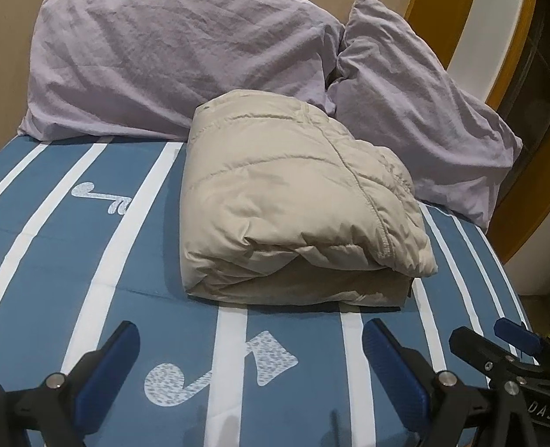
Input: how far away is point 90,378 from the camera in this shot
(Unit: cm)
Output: It's about 6 cm away.
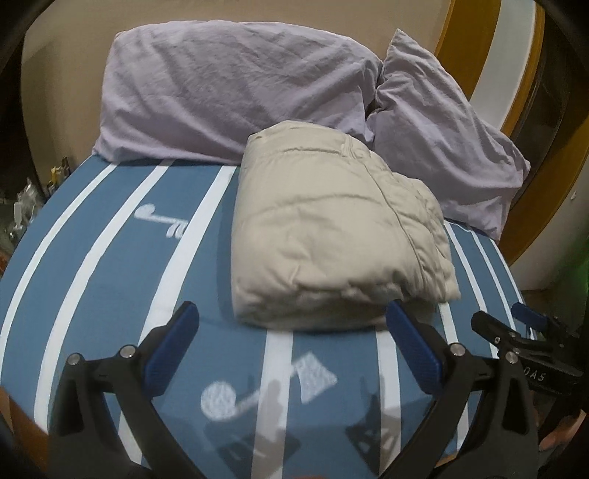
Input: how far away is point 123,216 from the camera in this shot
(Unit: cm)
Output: It's about 28 cm away.
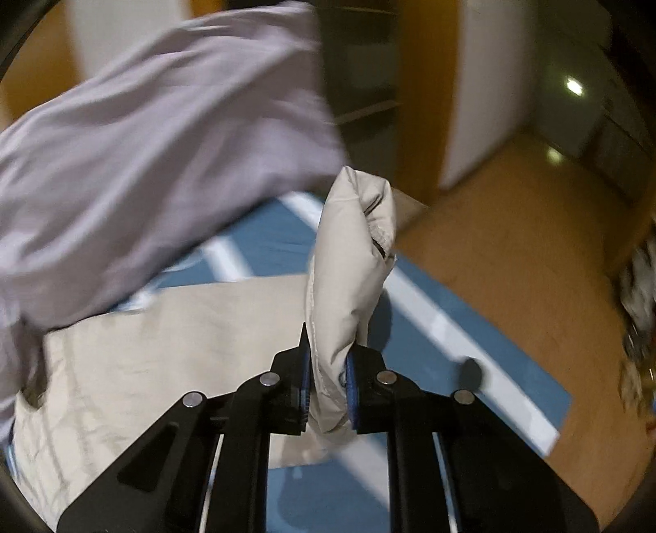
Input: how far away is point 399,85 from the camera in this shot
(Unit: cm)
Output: It's about 85 cm away.
